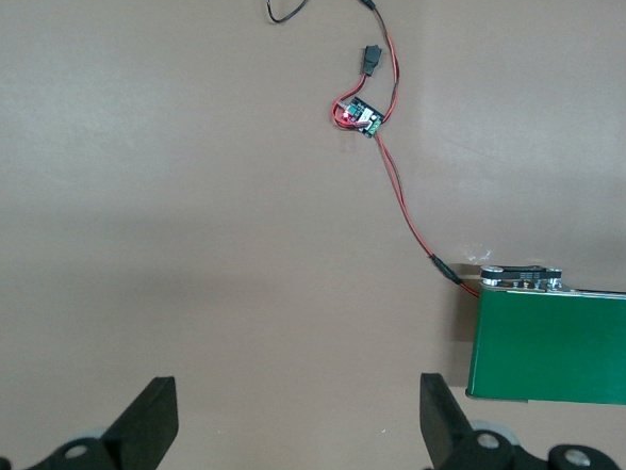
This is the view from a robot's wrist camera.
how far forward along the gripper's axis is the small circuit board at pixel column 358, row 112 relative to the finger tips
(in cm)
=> The small circuit board at pixel column 358, row 112 lies ahead of the gripper tips, along the gripper axis, by 40.4cm.
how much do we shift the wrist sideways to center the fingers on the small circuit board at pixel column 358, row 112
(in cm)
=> The lateral move that lines the hand up with the small circuit board at pixel column 358, row 112 is 5.1cm to the right.
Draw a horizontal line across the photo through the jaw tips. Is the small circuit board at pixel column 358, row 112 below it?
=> No.
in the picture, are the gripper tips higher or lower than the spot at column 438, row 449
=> The gripper tips are higher in the picture.
